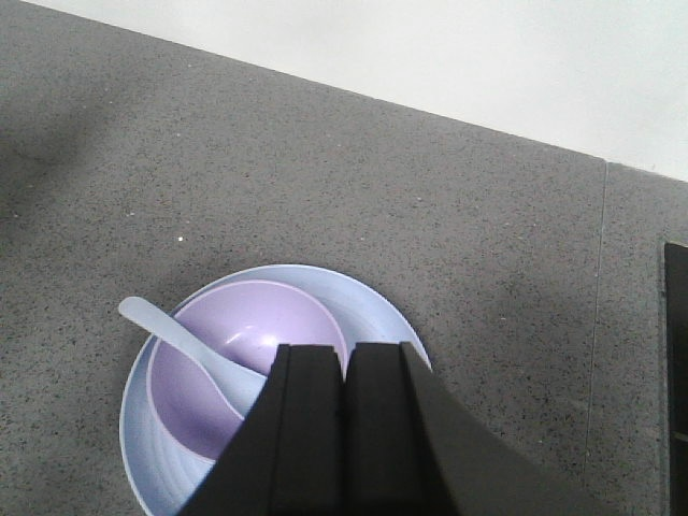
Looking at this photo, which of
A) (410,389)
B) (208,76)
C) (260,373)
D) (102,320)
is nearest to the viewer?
(410,389)

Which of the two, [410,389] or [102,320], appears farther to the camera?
[102,320]

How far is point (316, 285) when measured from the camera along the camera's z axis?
1.473 feet

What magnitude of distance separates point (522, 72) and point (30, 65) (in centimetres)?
57.1

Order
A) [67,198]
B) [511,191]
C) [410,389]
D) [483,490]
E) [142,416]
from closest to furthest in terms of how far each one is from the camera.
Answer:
[483,490] → [410,389] → [142,416] → [67,198] → [511,191]

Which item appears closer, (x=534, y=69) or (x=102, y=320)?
(x=102, y=320)

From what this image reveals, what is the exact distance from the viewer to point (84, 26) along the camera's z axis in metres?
0.71

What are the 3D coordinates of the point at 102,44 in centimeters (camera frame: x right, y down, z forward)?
(-31.0, -25.4, 68.6)

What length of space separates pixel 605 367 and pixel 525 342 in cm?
6.5

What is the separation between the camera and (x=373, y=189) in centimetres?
55.2

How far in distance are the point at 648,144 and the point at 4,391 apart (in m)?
0.63

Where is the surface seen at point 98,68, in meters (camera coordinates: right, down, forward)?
(-0.301, -0.214, 0.653)

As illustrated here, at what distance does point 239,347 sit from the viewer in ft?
1.35

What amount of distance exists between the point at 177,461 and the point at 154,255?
189mm

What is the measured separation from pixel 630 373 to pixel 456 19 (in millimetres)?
368

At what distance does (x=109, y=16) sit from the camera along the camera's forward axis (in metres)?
0.71

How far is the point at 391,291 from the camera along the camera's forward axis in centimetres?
47.3

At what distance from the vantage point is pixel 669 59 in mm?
502

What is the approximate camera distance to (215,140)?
58.6cm

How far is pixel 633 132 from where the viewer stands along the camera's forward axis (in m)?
0.57

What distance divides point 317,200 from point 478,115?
223mm

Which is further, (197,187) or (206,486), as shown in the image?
(197,187)

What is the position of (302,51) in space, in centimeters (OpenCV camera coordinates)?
(-5.2, -23.0, 63.8)
